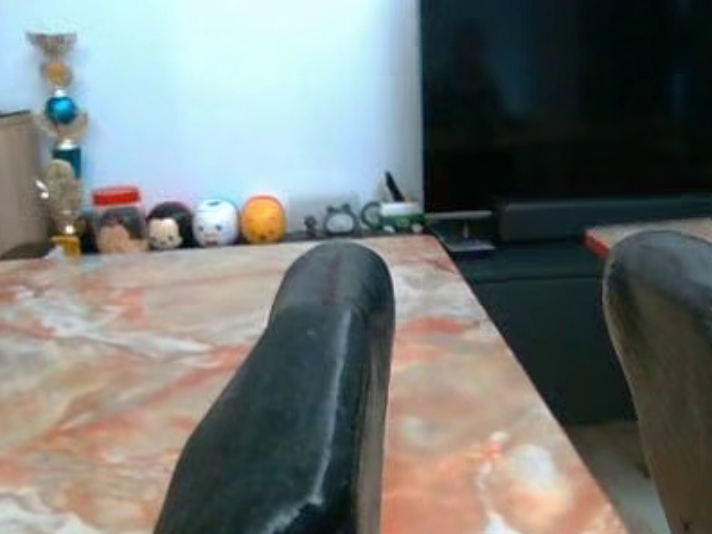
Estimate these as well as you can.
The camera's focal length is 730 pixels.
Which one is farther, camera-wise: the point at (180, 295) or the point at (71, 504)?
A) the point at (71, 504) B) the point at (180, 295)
B) the point at (180, 295)
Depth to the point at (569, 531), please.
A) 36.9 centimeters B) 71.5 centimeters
A) 36.9 centimeters
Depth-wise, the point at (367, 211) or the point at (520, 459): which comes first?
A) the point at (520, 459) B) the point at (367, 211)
A) the point at (520, 459)
